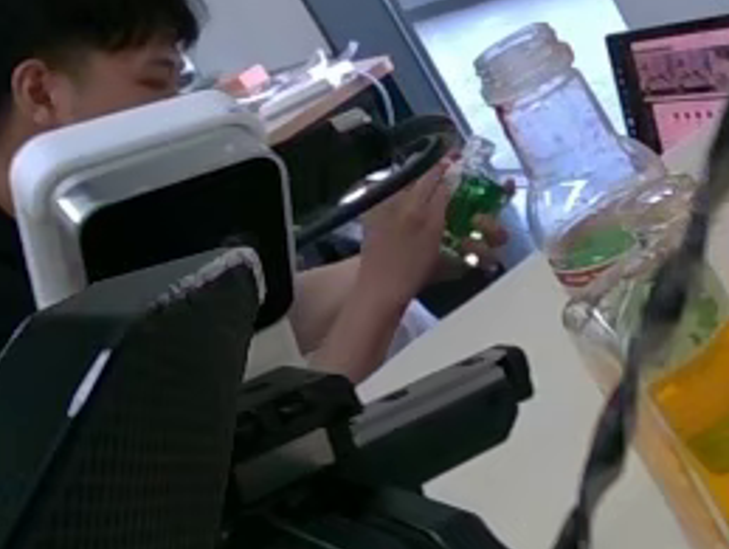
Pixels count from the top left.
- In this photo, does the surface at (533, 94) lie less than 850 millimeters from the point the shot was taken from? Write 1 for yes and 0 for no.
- 1
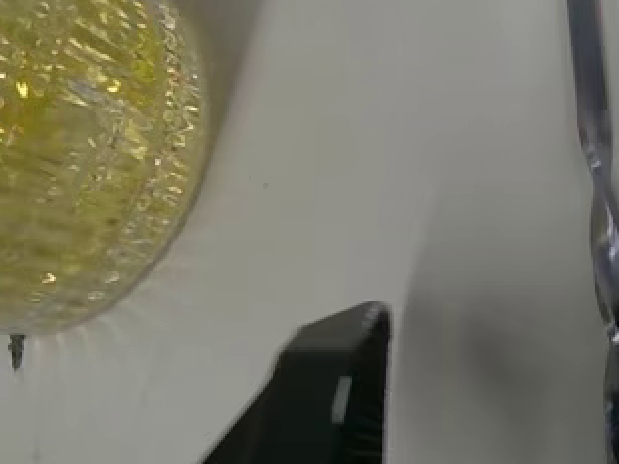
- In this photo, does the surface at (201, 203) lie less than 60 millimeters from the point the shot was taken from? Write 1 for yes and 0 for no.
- 0
